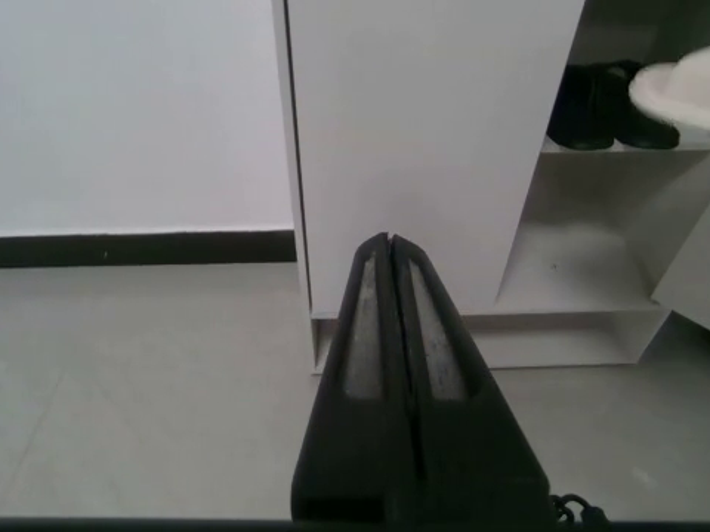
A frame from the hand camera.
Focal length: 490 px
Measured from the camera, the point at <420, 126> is 43.6 cm away.
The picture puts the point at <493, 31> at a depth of 38.8 cm.
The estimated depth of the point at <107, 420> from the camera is 65.2 cm.
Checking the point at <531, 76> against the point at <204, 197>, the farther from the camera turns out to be the point at <204, 197>.
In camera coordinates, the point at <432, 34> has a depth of 38.4 cm.
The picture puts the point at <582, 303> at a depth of 63.0 cm.
